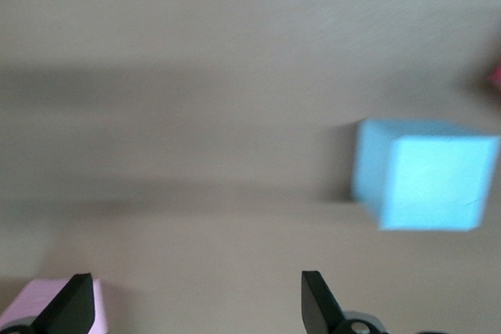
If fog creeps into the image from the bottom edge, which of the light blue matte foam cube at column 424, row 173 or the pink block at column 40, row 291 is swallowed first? the pink block
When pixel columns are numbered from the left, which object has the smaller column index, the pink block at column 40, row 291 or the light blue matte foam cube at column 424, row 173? the pink block
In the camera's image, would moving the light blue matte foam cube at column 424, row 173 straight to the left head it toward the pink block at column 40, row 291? yes
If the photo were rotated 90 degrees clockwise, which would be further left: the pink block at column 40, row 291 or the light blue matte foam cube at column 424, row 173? the pink block
